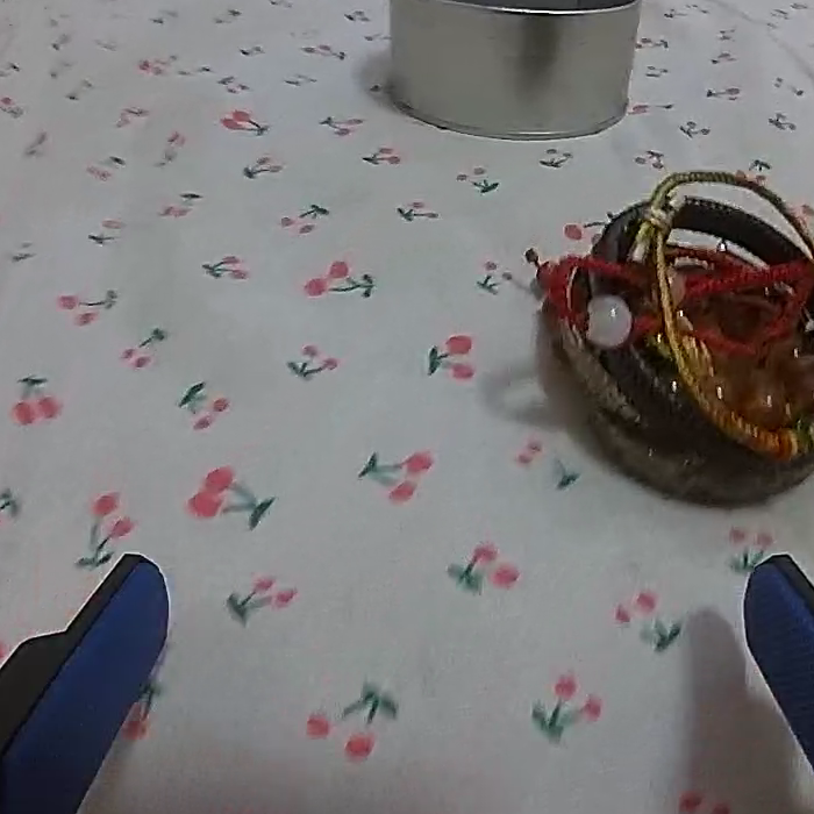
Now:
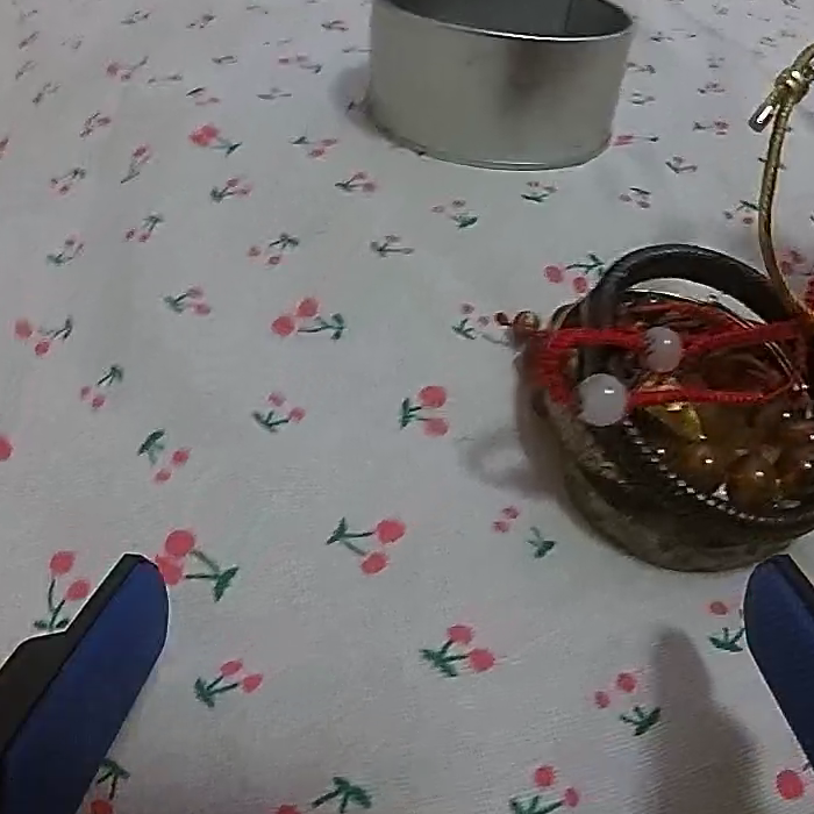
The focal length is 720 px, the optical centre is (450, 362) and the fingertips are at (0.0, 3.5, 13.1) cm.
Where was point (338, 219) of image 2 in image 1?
[366, 189]
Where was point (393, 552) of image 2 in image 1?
[421, 483]
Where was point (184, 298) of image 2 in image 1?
[221, 265]
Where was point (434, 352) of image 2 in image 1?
[459, 305]
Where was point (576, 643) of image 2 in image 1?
[597, 564]
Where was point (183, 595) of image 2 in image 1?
[219, 528]
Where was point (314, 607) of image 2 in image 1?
[344, 533]
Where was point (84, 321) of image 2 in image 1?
[125, 292]
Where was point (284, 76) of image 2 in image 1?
[309, 63]
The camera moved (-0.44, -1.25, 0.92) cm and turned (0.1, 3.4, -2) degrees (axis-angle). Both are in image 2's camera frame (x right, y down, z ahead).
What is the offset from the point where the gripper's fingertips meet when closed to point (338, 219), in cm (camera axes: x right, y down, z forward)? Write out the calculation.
Match in image 1: (366, 189)
Lens distortion: small
Corrected for the turn = (366, 189) rotated by (-0.1, -3.4, 2) degrees = (329, 185)
Parallax in y = 185 − 219 = -34 px
Pixels from centre = 185 − 362 = -177 px
Depth = (focal length × move down − pixels from centre × move ahead) ÷ parallax = (720 × (-1.25) − (-177) × 0.92) ÷ (-34) = (-900 − (-162.84)) ÷ (-34) = -737.16 ÷ (-34) = 21.7 cm
Right of the camera ≈ -3.5 cm
Down from the camera ≈ -4.4 cm
Offset = (right, down, depth) − fingertips = (-3.5, -4.4, 21.7) − (0.0, 3.5, 13.1) = (-3.5, -7.9, 8.6) cm
Would the fingertips close on that exact spot? no
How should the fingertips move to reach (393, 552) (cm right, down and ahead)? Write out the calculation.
Match in image 1: (421, 483)
Lens distortion: small
Corrected for the turn = (421, 483) rotated by (-0.1, -3.4, 2) degrees = (374, 483)
Parallax in y = 483 − 552 = -69 px
Pixels from centre = 483 − 362 = 121 px
Depth = (focal length × move down − pixels from centre × move ahead) ÷ parallax = (720 × (-1.25) − 121 × 0.92) ÷ (-69) = (-900 − 111.32) ÷ (-69) = -1011.32 ÷ (-69) = 14.7 cm
Right of the camera ≈ -1.2 cm
Down from the camera ≈ 4.0 cm
Offset = (right, down, depth) − fingertips = (-1.2, 4.0, 14.7) − (0.0, 3.5, 13.1) = (-1.2, 0.5, 1.6) cm
Would the fingertips close on that exact spot? maybe
